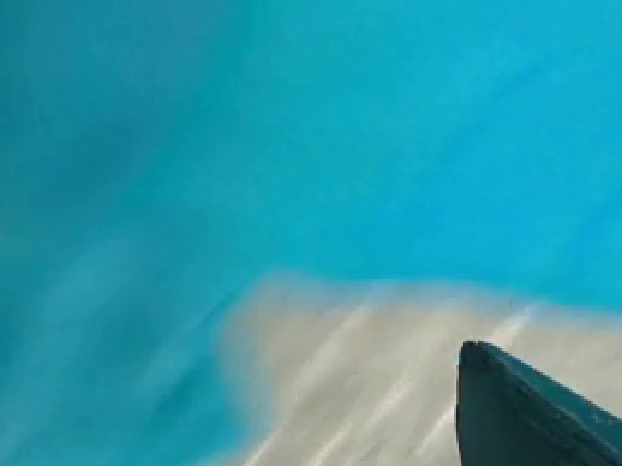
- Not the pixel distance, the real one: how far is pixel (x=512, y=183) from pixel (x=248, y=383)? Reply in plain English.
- Just about 116 millimeters.
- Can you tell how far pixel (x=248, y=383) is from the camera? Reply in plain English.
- The depth is 287 millimeters.
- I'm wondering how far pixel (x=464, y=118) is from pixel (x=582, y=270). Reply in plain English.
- 109 millimeters
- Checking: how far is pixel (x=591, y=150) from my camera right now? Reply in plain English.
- The depth is 352 millimeters.
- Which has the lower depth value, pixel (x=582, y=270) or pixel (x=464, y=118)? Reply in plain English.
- pixel (x=464, y=118)
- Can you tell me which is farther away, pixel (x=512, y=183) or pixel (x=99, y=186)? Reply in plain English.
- Pixel (x=512, y=183) is farther.
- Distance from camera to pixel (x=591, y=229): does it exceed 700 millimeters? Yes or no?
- no
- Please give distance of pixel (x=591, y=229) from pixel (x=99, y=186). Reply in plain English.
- Around 217 millimeters.
